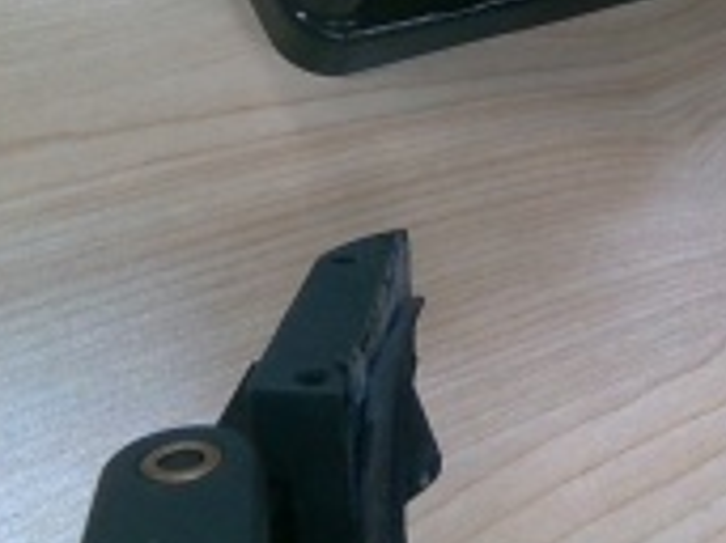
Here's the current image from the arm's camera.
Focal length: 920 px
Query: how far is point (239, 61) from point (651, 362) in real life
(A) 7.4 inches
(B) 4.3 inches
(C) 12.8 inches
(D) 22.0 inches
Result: B
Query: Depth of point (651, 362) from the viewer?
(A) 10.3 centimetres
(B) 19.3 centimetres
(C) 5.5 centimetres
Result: B
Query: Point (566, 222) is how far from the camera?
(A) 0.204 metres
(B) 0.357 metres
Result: A
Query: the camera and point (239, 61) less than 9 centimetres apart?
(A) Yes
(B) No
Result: B
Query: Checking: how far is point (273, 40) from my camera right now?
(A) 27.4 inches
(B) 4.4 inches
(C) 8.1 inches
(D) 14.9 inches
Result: C
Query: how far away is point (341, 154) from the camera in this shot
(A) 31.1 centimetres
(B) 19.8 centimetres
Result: B
